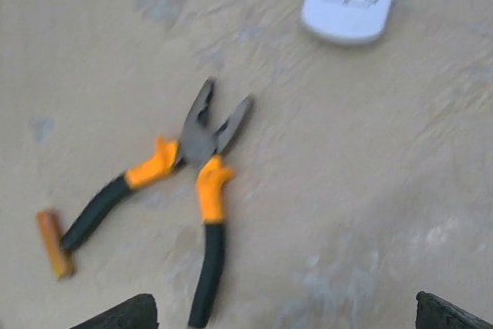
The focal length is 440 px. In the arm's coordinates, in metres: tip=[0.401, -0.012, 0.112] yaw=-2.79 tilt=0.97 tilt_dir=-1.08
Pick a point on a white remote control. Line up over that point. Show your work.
White remote control: pixel (346, 6)
Where the gripper would land: (320, 300)
Gap right in the image ≈ 0.019 m
Gap up in the image ≈ 0.157 m
Image right, in the arm's axes = (cos(yaw), sin(yaw)) = (cos(-2.79), sin(-2.79)) = (-0.939, -0.344)
Image up, in the arm's axes = (-sin(yaw), cos(yaw)) = (0.344, -0.939)
Move = gap right × image right + gap up × image up = 0.019 × (-0.939, -0.344) + 0.157 × (0.344, -0.939) = (0.036, -0.154) m
Goal = tip + move = (0.401, -0.012) + (0.036, -0.154) = (0.437, -0.166) m
Length of the move = √(0.036² + (-0.154)²) = 0.158 m
Lined up to begin with (within 0.02 m)? 0.158 ≥ 0.02, so no
